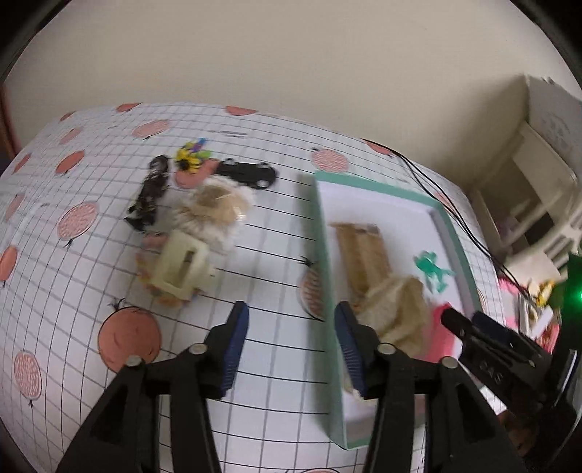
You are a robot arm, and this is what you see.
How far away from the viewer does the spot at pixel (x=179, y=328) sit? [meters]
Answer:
approx. 0.166 meters
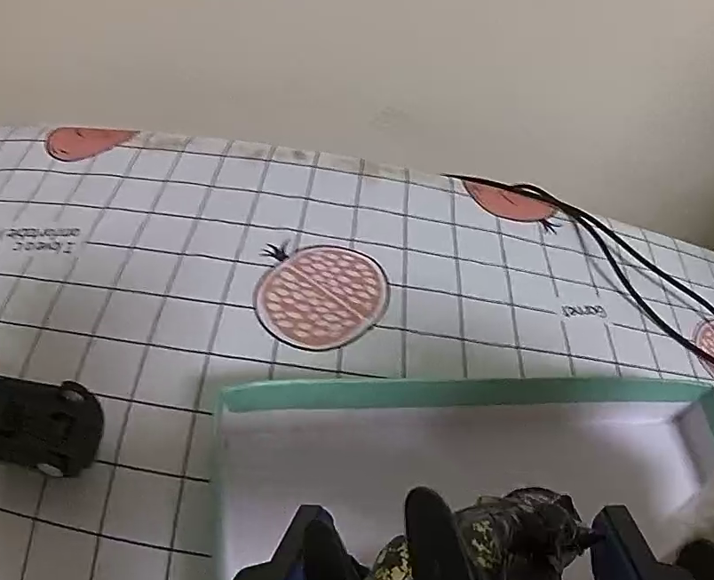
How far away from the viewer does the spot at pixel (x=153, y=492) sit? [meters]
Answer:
approx. 0.185 meters
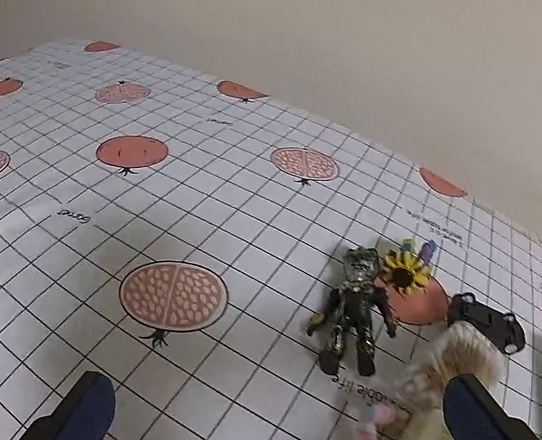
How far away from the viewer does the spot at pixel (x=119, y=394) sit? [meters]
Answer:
approx. 0.189 meters
